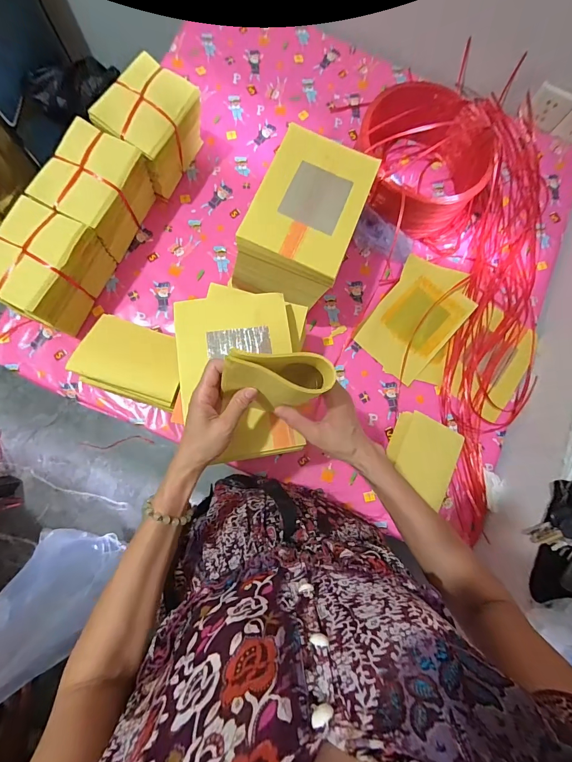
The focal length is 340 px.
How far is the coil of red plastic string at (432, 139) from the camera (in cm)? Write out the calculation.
Opposite edges: (425, 81), (425, 243)
Physical span ≈ 34.0 cm
Apparent span = 243 - 81 = 162 px
Distance from the camera = focal length · physical span / apparent span = 340 · 34.0 / 162 = 71.4 cm
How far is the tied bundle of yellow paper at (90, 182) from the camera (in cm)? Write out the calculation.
Opposite edges: (44, 166), (138, 232)
Physical span ≈ 21.2 cm
Apparent span = √((138 - 44)² + (232 - 166)²) = 115 px
Distance from the camera = focal length · physical span / apparent span = 340 · 21.2 / 115 = 62.7 cm
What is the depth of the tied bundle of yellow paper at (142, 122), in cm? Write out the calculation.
Opposite edges: (111, 85), (193, 160)
Physical span ≈ 21.6 cm
Apparent span = √((193 - 111)² + (160 - 85)²) = 111 px
Distance from the camera = focal length · physical span / apparent span = 340 · 21.6 / 111 = 66.2 cm
